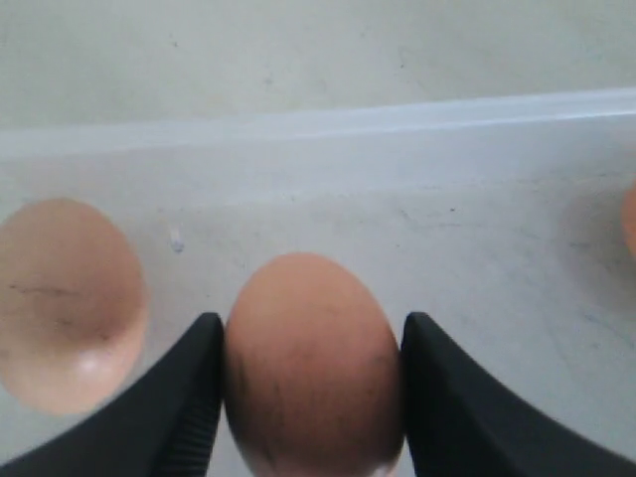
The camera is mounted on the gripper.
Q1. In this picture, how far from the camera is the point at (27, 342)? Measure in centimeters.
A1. around 11.5 cm

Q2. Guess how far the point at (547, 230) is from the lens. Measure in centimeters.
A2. around 16.9 cm

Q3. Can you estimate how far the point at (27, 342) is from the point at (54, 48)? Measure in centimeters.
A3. around 11.2 cm

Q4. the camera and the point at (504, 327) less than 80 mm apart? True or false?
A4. false

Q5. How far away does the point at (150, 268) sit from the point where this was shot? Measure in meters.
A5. around 0.164 m

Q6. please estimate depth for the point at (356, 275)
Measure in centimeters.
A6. around 16.5 cm

